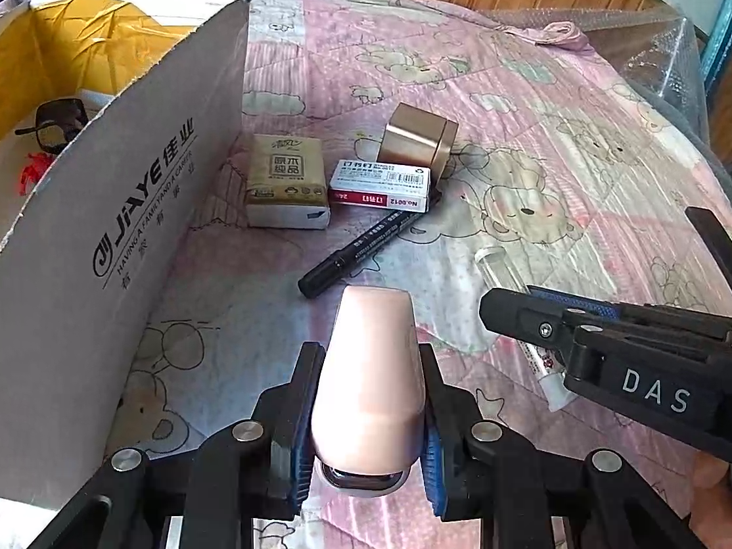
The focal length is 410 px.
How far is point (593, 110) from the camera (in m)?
0.513
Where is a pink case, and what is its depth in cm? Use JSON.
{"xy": [368, 383], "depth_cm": 8.5}
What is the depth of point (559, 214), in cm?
32.4
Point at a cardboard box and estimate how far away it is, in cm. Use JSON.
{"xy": [56, 224], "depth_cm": 10.0}
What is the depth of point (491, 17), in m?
0.652
